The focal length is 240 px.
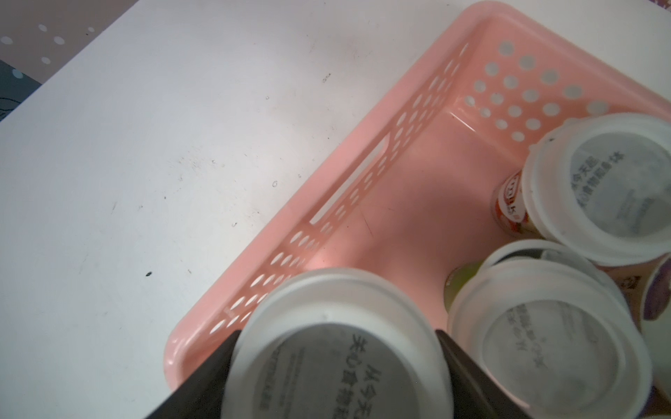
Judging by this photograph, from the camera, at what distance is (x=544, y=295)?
0.096 metres

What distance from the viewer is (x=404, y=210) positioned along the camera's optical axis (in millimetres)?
190

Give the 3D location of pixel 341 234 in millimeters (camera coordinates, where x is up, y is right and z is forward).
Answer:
(-20, 5, 191)

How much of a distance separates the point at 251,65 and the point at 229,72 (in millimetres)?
23

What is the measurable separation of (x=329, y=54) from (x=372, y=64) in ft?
0.142

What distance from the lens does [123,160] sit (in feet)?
0.737

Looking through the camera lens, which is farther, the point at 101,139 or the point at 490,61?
the point at 101,139

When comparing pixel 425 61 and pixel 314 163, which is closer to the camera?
pixel 425 61

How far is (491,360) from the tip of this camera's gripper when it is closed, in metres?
0.066

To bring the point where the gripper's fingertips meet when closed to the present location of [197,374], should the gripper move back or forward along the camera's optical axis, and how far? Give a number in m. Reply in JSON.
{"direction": "back", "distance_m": 0.025}

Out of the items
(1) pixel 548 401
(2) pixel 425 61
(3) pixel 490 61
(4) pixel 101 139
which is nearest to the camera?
(1) pixel 548 401

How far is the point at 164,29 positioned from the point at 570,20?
0.407m

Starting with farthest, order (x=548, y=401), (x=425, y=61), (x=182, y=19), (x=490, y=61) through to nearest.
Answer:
(x=182, y=19) → (x=490, y=61) → (x=425, y=61) → (x=548, y=401)

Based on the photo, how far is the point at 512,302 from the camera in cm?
9.9

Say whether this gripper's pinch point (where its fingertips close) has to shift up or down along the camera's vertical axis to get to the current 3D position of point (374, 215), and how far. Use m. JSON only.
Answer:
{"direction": "up", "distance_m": 0.045}

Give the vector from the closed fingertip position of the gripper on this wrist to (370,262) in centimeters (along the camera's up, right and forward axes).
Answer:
(1.1, 2.7, 9.0)

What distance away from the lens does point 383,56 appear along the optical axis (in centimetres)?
22.5

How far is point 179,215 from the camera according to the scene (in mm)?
208

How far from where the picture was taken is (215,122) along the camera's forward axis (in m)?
0.225

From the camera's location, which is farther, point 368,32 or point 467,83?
point 368,32

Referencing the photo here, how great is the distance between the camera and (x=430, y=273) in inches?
7.08

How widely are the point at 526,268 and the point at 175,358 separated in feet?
0.508

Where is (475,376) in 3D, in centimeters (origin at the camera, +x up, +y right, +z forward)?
(-4.7, 4.1, 6.9)

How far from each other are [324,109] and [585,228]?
0.192 metres

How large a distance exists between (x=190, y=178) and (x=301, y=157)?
103 mm

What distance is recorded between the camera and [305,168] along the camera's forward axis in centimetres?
20.8

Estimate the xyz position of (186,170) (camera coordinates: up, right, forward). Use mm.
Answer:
(32, -138, 217)
